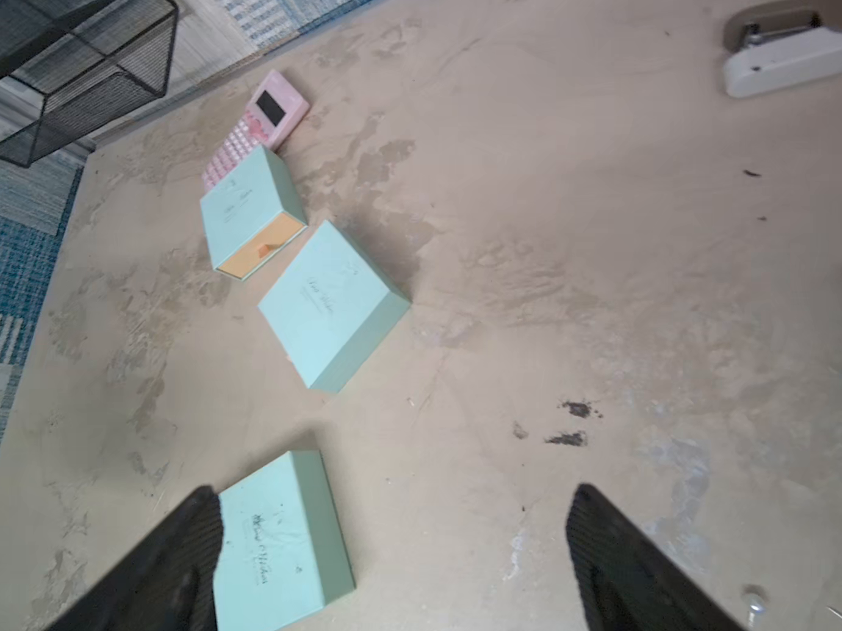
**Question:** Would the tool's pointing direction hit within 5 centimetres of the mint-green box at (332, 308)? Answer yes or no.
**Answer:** no

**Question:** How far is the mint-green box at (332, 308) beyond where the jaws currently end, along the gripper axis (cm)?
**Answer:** about 21.1 centimetres

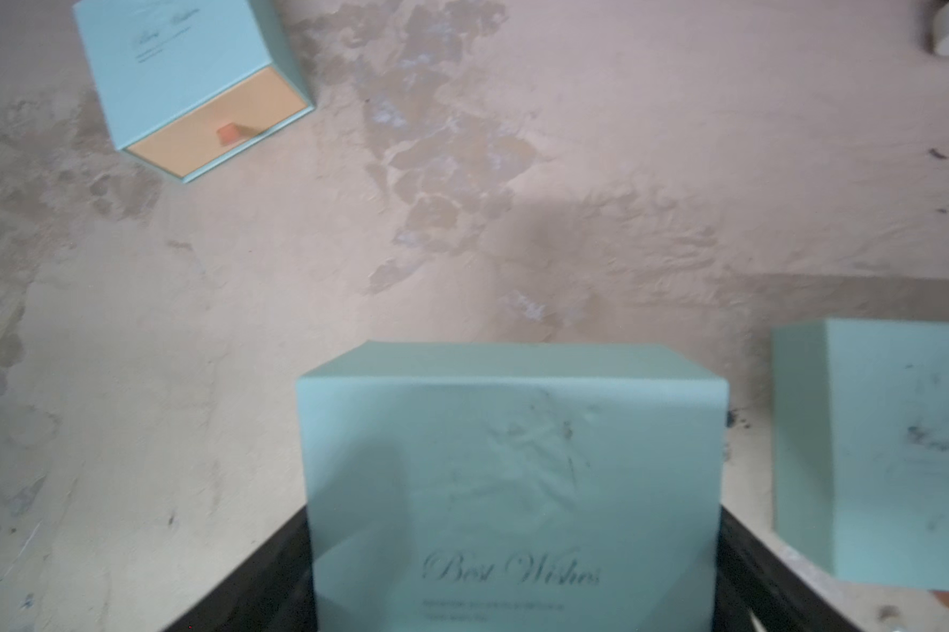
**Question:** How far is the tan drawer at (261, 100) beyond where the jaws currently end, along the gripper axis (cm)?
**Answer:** about 16.7 centimetres

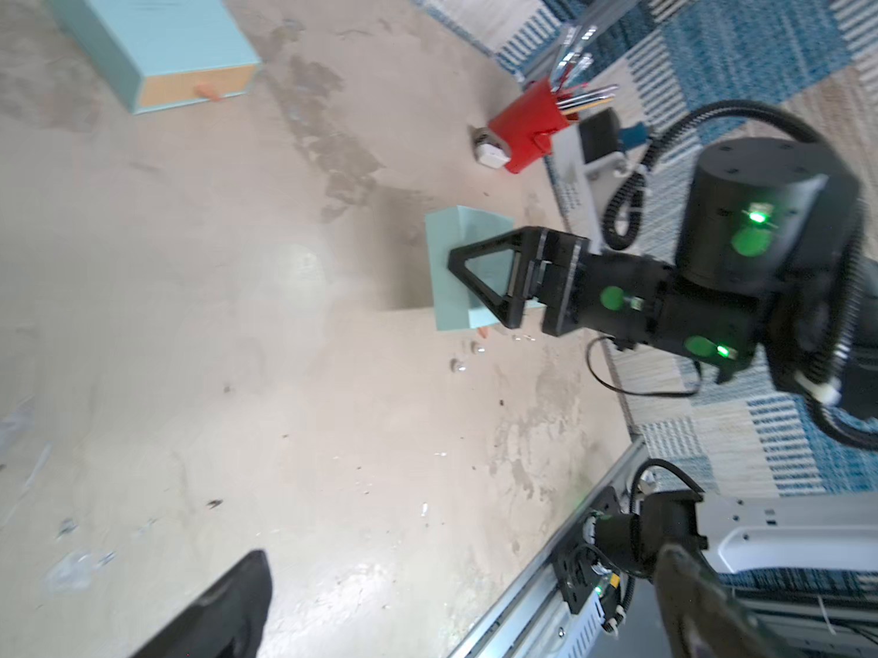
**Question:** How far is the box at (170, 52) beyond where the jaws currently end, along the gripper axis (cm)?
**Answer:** about 22.8 centimetres

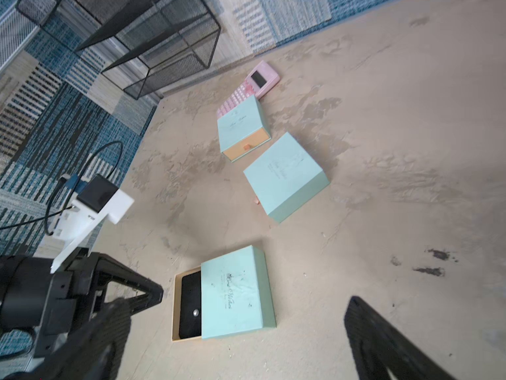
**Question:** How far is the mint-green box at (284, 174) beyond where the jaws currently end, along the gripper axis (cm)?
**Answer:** about 23.1 centimetres

